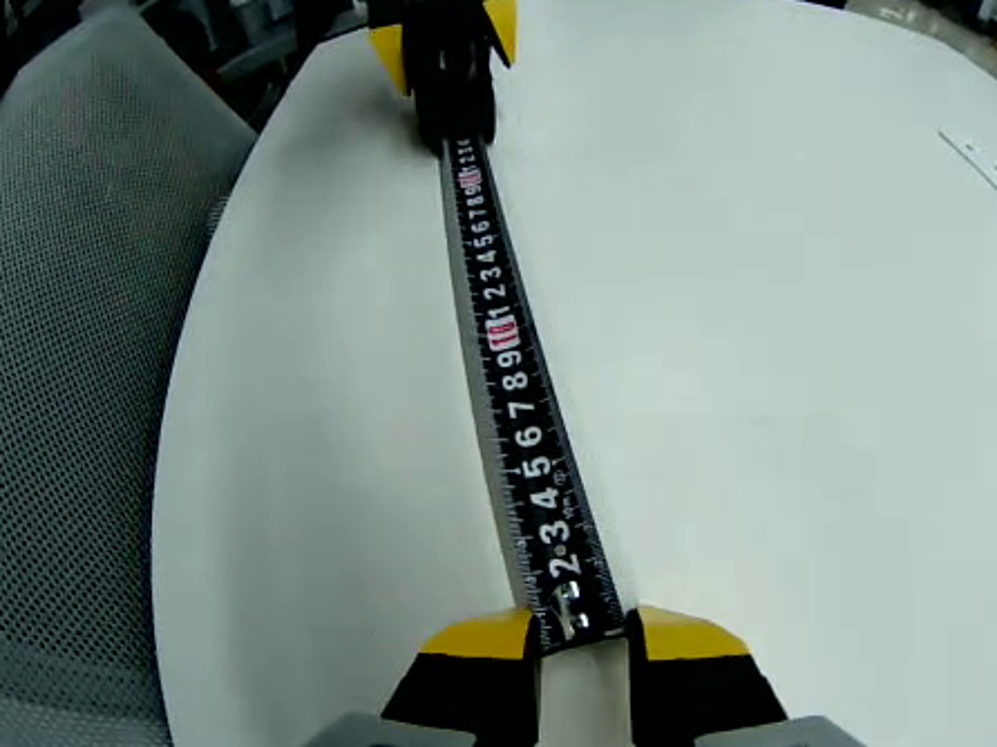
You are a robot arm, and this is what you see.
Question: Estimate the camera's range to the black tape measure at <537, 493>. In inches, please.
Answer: 5.4 in

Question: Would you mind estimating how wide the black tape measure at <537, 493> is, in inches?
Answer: 1.0 in

